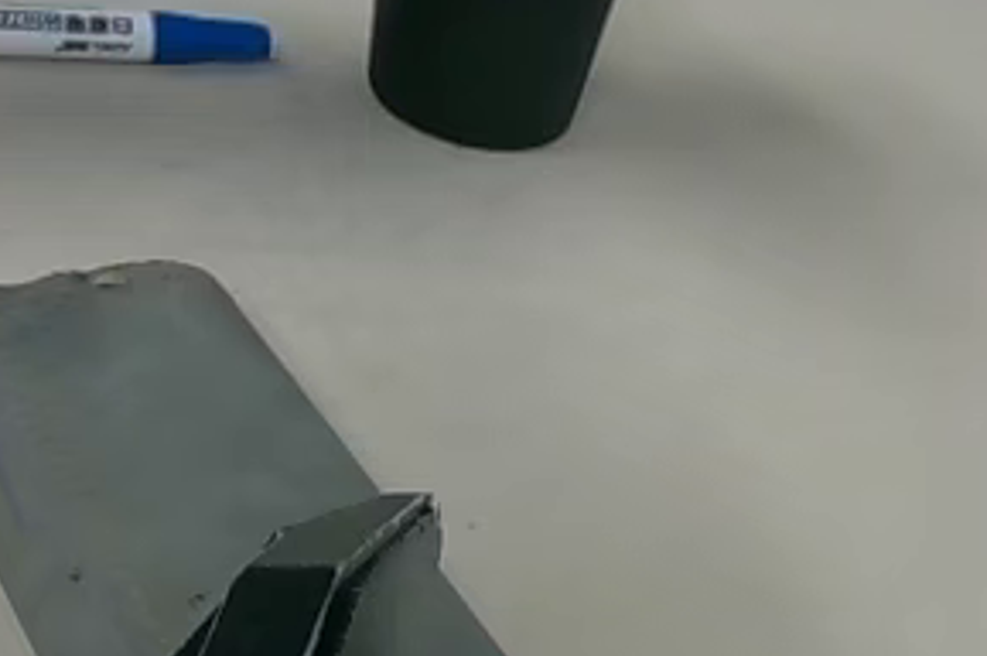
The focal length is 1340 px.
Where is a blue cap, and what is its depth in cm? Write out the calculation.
Position in the image: (182, 35)
Endpoints: (155, 37), (271, 37)
Span in pixels = 271 − 155 = 116 px
Physical span ≈ 3.0 cm
Depth = focal length × physical span / span in pixels = 1340 × 3.0 / 116 = 34.7 cm
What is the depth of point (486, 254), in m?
0.31
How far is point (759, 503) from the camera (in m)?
0.26
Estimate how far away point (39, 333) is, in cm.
21.3
